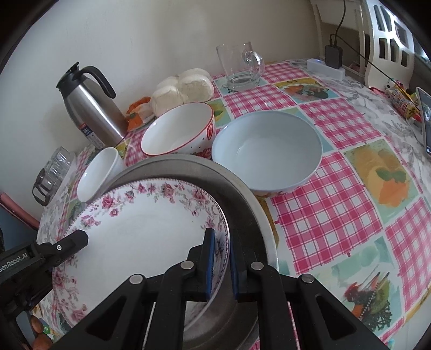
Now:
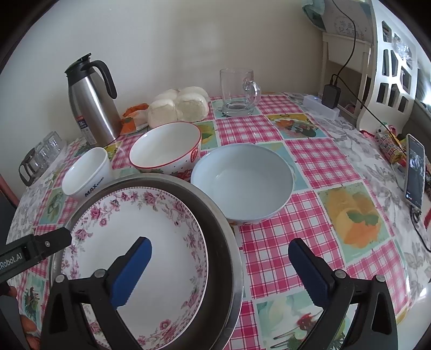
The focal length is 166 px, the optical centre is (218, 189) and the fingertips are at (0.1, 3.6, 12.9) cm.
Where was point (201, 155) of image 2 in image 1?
[216, 132]
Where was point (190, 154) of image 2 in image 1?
[205, 131]
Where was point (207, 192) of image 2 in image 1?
[230, 168]
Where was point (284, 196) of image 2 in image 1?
[314, 157]
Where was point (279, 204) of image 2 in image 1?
[311, 168]
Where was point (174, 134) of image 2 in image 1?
[184, 116]
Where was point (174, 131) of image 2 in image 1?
[184, 113]
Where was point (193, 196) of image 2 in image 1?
[215, 174]
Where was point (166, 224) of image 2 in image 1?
[183, 215]
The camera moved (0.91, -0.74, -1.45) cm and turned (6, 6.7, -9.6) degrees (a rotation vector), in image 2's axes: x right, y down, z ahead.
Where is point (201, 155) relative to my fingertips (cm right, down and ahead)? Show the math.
Same point in image 1: (216, 132)
Lens distortion: small
Without the rotation = (216, 132) rotated by (-6, -6.7, 9.6) degrees = (205, 149)
Parallax in y = 149 - 155 = -6 px, too small to triangulate
Depth by eye: about 29.2 cm
Right of the camera: about -3.1 cm
Down from the camera: about -6.1 cm
Offset = (right, down, depth) - fingertips = (-3.1, -6.1, 29.2) - (0.1, 3.6, 12.9) = (-3.2, -9.7, 16.3) cm
Would closing now pinch that exact spot? no
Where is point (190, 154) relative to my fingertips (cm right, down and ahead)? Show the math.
Same point in image 1: (205, 131)
Lens distortion: small
Without the rotation = (205, 131) rotated by (-6, -6.7, 9.6) degrees = (194, 146)
Parallax in y = 146 - 154 = -8 px, too small to triangulate
Depth by eye: about 20.3 cm
Right of the camera: about -3.6 cm
Down from the camera: about -4.5 cm
Offset = (right, down, depth) - fingertips = (-3.6, -4.5, 20.3) - (0.1, 3.6, 12.9) = (-3.7, -8.1, 7.4) cm
Would closing now pinch that exact spot? no
